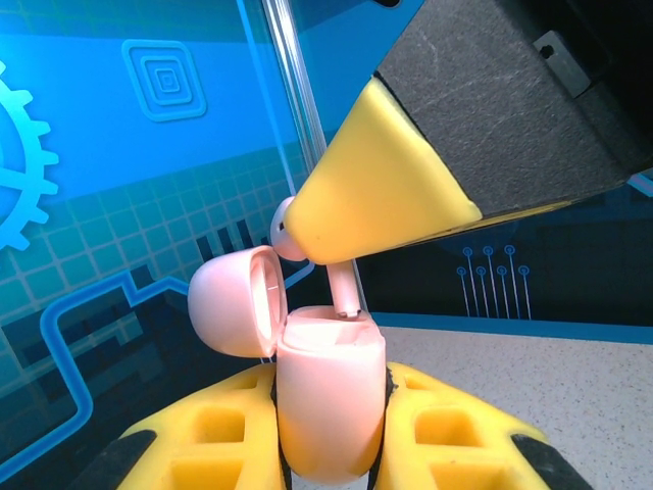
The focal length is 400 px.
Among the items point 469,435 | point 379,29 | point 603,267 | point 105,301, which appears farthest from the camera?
point 379,29

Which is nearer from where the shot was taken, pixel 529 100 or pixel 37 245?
pixel 529 100

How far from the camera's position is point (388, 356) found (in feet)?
2.316

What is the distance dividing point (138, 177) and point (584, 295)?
715 mm

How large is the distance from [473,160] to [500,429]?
0.049 m

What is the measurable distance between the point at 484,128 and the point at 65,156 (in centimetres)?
54.1

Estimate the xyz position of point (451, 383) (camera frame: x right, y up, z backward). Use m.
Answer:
(0.187, -0.208, -0.592)

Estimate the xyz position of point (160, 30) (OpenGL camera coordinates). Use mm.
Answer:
(-248, 321, -589)

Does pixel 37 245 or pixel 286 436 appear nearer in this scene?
pixel 286 436

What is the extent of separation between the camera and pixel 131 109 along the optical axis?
1.800 ft

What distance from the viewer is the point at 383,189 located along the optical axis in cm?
8.2

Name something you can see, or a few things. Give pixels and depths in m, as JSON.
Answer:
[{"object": "open case", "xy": [329, 409], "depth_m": 0.068}]

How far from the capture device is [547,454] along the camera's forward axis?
0.058 meters

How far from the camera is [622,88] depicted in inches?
3.38

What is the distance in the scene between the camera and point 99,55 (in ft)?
1.705

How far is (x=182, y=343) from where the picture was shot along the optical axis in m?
0.588

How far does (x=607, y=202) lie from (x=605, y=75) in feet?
2.010

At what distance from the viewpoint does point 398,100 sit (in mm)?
78
